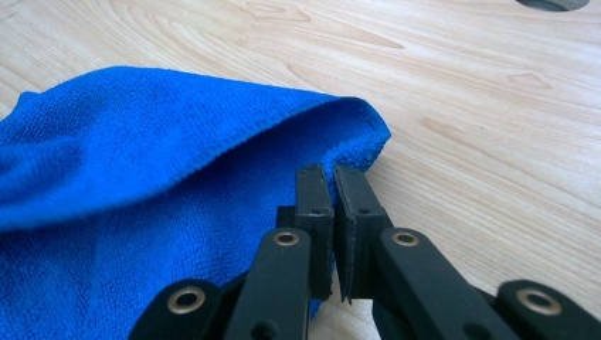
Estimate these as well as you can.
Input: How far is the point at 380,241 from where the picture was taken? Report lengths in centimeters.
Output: 6.8 centimeters from the camera.
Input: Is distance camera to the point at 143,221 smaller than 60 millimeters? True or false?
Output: false
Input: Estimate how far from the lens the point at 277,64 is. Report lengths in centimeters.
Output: I'd say 20.1 centimeters.
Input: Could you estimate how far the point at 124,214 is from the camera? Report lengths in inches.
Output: I'd estimate 4.5 inches.
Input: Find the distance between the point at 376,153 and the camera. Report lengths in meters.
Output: It's about 0.125 meters away.
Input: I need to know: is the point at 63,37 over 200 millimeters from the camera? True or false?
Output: true
